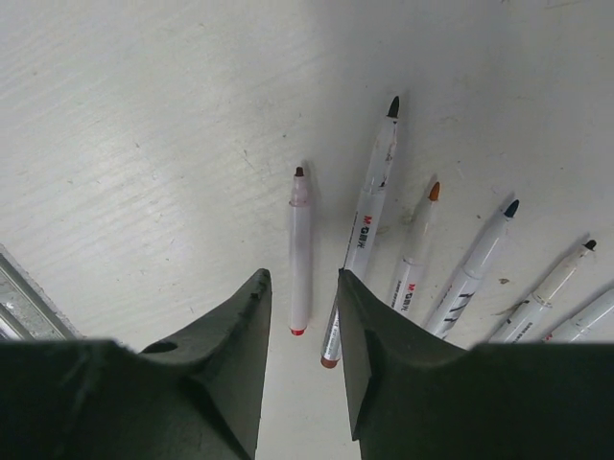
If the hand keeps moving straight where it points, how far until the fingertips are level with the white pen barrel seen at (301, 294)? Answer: 11 mm.
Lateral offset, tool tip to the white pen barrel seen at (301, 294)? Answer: Left 2 mm.
